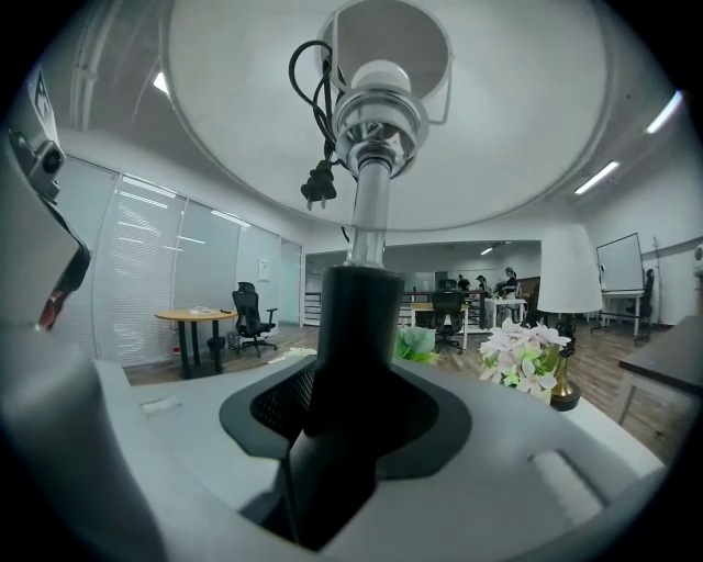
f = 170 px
Prompt: Which one is less deep in the scene, the black stem at (352, 352) or pixel (307, 237)?
Response: The black stem at (352, 352)

Prompt: How far is pixel (376, 157) from me, looking through this camera? I need it in cm.
Response: 8 centimeters

Prompt: depth of pixel (260, 303)
I need it in cm.
Response: 311 centimeters

Prompt: What's the distance to pixel (352, 250) from the camera position? I need it in cm.
Response: 8 centimeters

Prompt: Give me the range from the camera to pixel (281, 270). I need it in cm.
Response: 375 centimeters

Prompt: Along the viewing direction, how far away is pixel (213, 246)? I need it in cm.
Response: 225 centimeters

Prompt: What's the depth to pixel (234, 326)? I need it in cm.
Response: 246 centimeters

